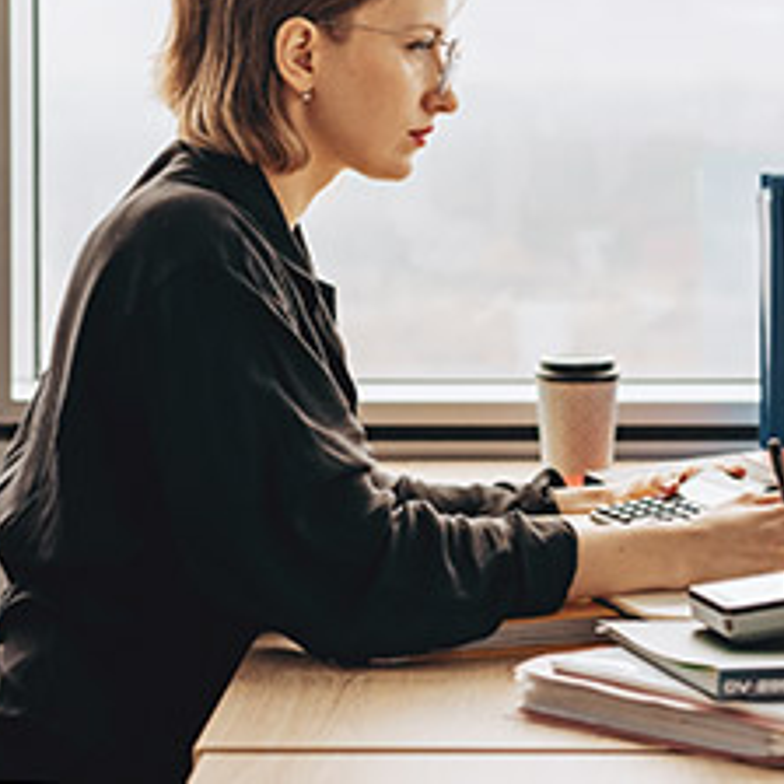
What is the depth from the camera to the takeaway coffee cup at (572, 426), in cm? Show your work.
Opposite edges: (577, 355), (577, 482)
Physical span parallel to the image plane ~ 14.1 cm
Span in pixels = 482 - 355 = 127 px
Focal length ~ 2070 px
Depth = focal length * physical span / span in pixels = 2070 * 14.1 / 127 = 229.8 cm
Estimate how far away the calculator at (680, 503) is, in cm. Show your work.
Opposite edges: (589, 519), (767, 486)
Physical span parallel to the image plane ~ 17.0 cm
Span in pixels = sqrt((767 - 589)**2 + (519 - 486)**2) = 181 px
Depth = focal length * physical span / span in pixels = 2070 * 17.0 / 181 = 194.4 cm
